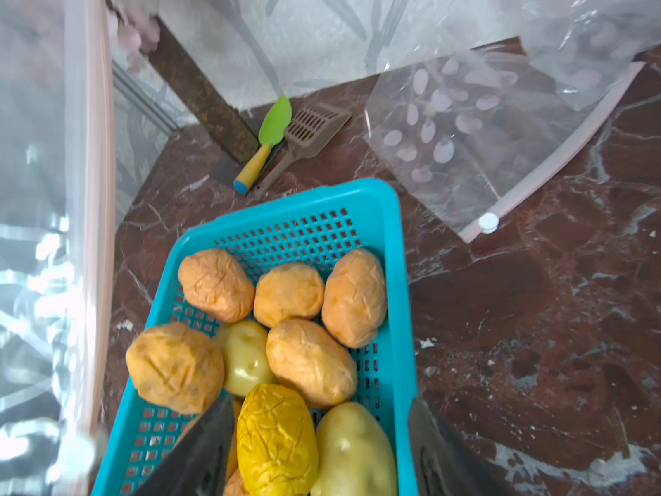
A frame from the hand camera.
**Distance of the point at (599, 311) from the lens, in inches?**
9.0 in

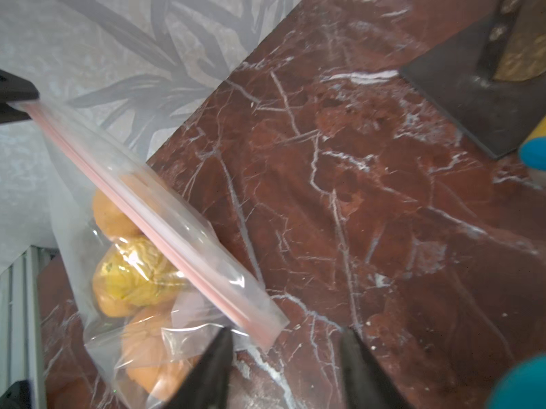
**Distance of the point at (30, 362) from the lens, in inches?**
12.1 in

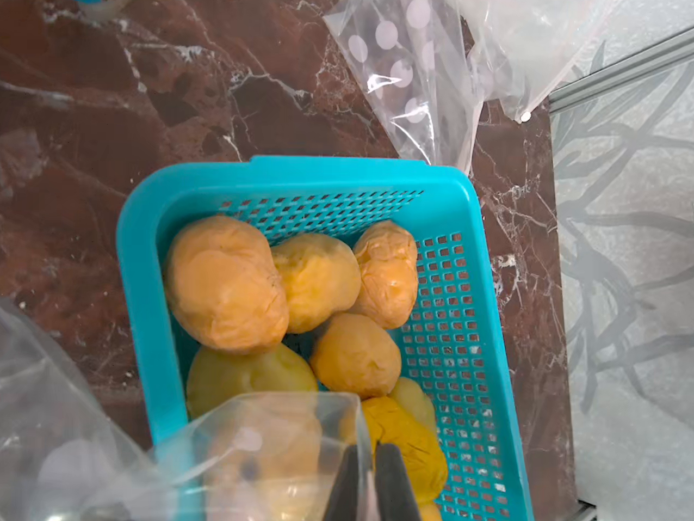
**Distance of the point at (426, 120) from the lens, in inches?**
16.3 in

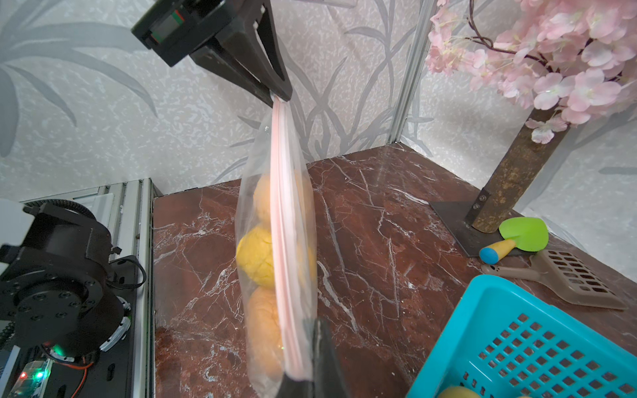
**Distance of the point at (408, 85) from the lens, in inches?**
26.7 in

